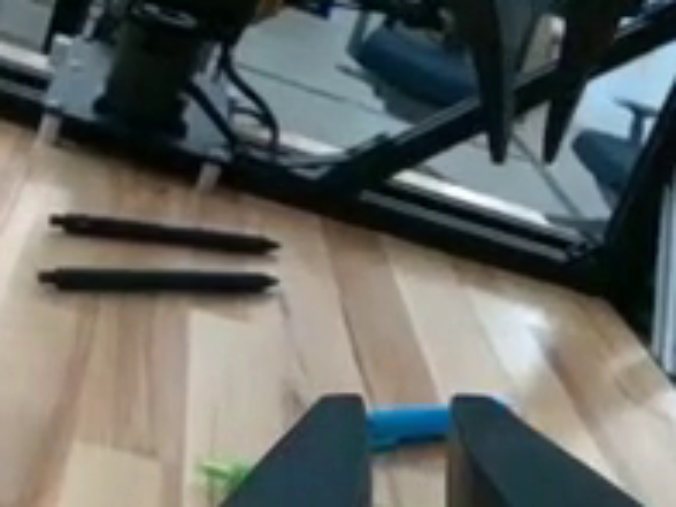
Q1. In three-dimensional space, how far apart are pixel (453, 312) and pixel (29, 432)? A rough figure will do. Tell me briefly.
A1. Looks like 33 centimetres.

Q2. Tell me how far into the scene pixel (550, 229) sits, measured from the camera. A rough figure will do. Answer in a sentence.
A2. I'd estimate 85 centimetres.

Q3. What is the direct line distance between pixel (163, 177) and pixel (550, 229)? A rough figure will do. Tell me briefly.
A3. approx 30 centimetres

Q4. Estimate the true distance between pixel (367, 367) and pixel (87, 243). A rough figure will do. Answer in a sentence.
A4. My estimate is 16 centimetres.

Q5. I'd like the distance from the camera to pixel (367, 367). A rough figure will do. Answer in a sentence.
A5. I'd say 58 centimetres.

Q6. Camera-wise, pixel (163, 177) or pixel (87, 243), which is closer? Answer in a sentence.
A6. Pixel (87, 243) is nearer the lens.

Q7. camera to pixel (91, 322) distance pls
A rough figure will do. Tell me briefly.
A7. Around 52 centimetres.

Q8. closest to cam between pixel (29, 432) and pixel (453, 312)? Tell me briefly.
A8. Closer: pixel (29, 432)

